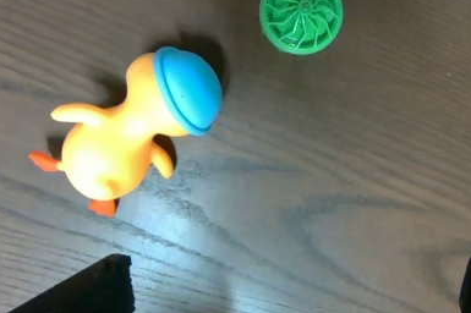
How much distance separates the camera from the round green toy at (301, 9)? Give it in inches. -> Close to 9 in.
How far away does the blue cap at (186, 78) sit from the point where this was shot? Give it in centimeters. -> About 22 cm from the camera.
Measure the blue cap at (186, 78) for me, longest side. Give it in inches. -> Roughly 2 in.
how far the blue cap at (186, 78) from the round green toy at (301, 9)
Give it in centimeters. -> My estimate is 8 cm.
